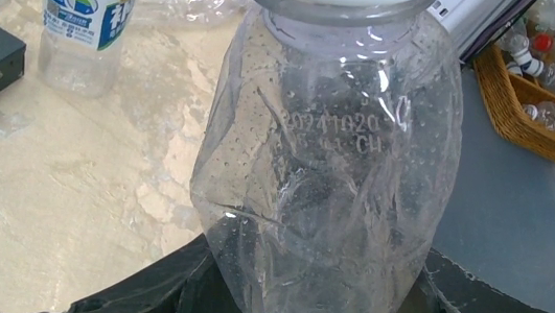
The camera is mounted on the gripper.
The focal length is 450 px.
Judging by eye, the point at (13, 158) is 41.2 centimetres from the camera.
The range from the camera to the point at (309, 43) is 7.7 centimetres.
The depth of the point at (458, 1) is 41.7 centimetres.
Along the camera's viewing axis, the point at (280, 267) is 8.9 centimetres out.
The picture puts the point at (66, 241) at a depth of 39.1 centimetres.
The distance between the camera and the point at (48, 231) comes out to 39.0 centimetres.
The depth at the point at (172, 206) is 44.5 centimetres.
